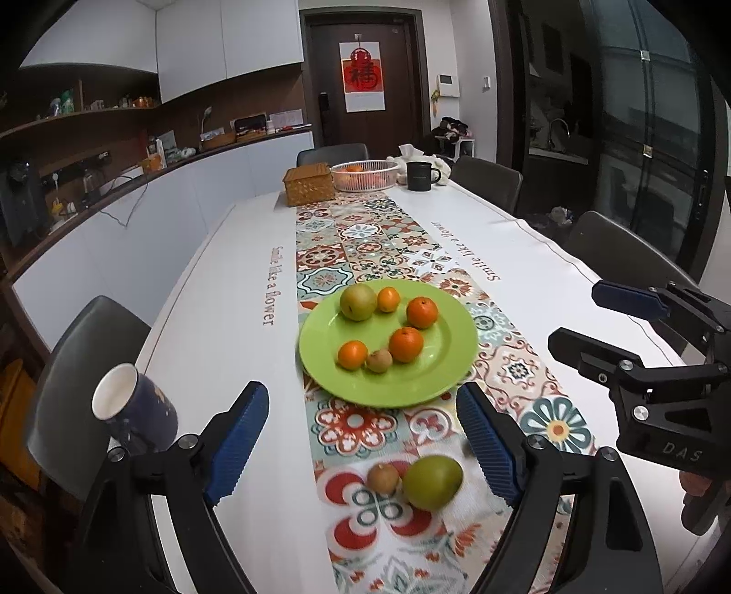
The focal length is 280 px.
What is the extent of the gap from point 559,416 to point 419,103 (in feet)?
7.997

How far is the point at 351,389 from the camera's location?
28.1 cm

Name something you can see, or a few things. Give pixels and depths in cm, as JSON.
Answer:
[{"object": "black mug", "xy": [421, 176], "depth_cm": 84.3}, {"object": "green plate", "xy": [439, 379], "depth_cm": 28.0}, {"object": "wicker box", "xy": [309, 185], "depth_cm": 81.7}, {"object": "small brown fruit", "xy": [383, 478], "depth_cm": 19.8}, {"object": "pear", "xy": [357, 302], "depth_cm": 35.4}, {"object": "green fruit", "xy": [432, 482], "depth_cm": 17.3}]

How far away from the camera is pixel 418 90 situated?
1.757m

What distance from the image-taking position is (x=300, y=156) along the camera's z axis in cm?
122.4

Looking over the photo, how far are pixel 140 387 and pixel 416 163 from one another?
0.966 meters

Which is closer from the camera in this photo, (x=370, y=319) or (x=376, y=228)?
(x=370, y=319)

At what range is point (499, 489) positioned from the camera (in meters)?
0.066

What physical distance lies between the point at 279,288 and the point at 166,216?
48.85 inches

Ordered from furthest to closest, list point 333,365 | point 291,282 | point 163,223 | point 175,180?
point 175,180 > point 163,223 > point 291,282 > point 333,365

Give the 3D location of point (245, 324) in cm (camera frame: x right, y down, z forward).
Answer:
(-17.9, 2.1, 40.4)

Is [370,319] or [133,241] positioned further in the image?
[133,241]

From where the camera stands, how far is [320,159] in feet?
4.010

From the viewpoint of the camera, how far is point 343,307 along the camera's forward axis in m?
0.364

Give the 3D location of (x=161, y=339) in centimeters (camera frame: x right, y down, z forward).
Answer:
(-34.6, 4.9, 39.3)

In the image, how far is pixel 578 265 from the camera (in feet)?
1.495

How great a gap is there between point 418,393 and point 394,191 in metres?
0.789

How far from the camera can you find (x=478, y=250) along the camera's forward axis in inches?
20.70
